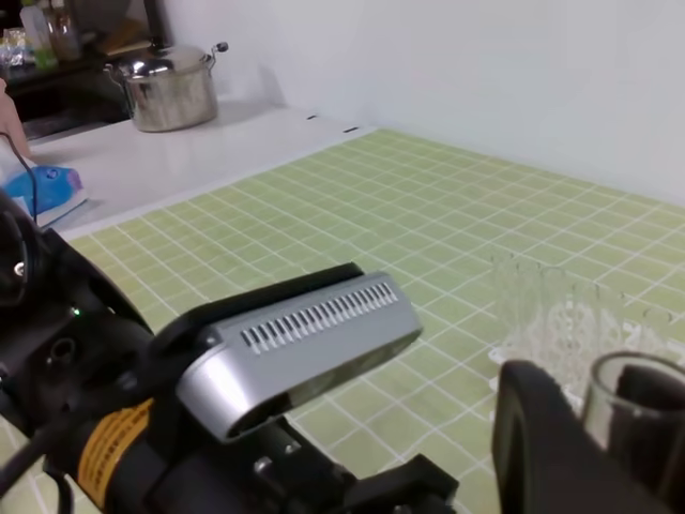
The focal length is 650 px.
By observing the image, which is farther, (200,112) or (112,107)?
(112,107)

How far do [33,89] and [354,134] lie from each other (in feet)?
3.344

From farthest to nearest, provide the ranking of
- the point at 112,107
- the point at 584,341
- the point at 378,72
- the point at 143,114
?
the point at 112,107 → the point at 143,114 → the point at 378,72 → the point at 584,341

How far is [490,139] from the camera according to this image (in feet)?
3.439

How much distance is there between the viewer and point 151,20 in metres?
1.844

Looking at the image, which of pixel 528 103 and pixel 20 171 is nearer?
pixel 528 103

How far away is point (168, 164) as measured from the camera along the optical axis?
1235mm

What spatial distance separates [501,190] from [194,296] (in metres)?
0.461

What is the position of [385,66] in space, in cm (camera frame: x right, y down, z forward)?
(9.8, -37.7, 118.3)

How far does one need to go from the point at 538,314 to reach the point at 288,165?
2.398 ft

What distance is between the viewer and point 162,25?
1.862 meters

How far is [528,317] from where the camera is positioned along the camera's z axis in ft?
1.528

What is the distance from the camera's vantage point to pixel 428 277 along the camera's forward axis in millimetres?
740

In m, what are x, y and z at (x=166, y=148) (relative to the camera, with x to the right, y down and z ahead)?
(-0.336, -0.259, 1.330)

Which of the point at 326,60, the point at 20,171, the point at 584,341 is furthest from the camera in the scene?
the point at 326,60

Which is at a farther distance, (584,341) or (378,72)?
(378,72)

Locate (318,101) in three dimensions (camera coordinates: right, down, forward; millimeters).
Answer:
(-28, -374, 1400)

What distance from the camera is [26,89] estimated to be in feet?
5.748

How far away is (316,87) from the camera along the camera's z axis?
1.387 meters

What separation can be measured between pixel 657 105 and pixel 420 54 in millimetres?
421

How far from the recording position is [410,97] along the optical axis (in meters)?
1.163

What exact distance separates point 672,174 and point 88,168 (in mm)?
1004

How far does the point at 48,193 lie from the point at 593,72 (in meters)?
0.836
